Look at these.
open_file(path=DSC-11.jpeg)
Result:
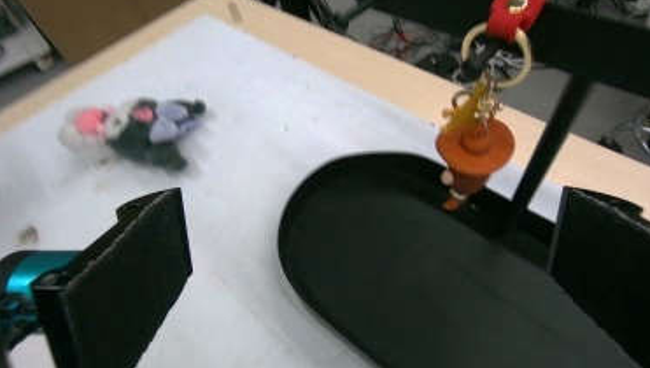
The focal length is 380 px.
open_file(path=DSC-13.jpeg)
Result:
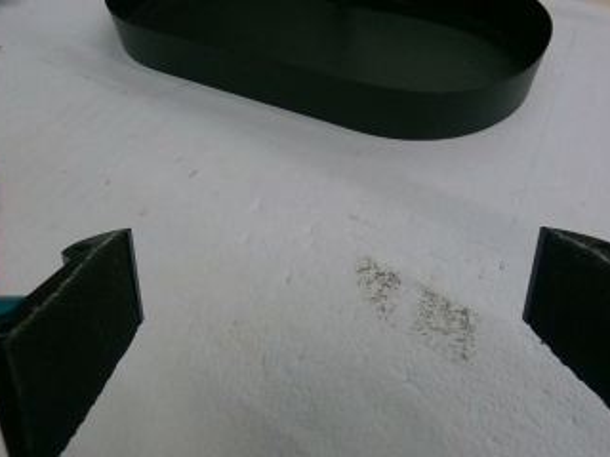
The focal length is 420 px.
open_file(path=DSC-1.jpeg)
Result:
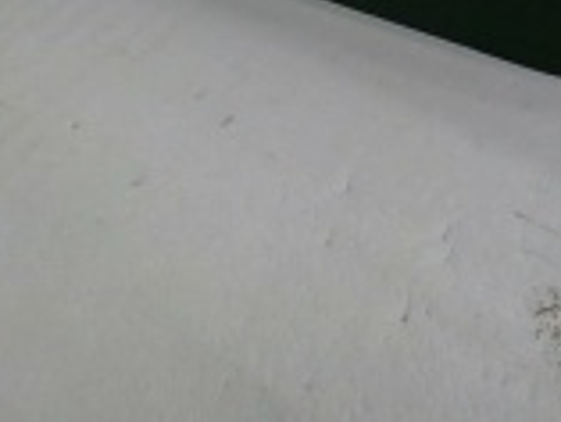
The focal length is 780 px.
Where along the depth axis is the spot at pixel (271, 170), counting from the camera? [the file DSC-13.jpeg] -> 8.2 inches
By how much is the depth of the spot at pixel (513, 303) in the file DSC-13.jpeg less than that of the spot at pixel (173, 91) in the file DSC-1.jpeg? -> 2.8 inches
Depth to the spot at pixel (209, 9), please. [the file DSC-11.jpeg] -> 23.5 inches
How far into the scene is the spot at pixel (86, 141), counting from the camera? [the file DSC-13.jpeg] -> 8.9 inches
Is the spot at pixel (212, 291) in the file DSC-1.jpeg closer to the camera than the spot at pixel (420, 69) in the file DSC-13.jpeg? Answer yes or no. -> Yes
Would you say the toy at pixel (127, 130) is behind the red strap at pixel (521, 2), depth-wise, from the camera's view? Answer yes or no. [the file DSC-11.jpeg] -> Yes
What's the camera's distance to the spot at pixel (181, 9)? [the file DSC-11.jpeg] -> 23.9 inches
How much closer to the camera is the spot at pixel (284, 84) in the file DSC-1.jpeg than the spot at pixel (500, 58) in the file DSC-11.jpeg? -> 43.8 inches
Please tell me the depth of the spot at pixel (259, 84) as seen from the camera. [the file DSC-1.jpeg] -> 9.1 inches
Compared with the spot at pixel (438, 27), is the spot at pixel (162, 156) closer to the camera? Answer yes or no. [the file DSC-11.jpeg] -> No
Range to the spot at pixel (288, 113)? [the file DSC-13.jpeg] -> 9.3 inches
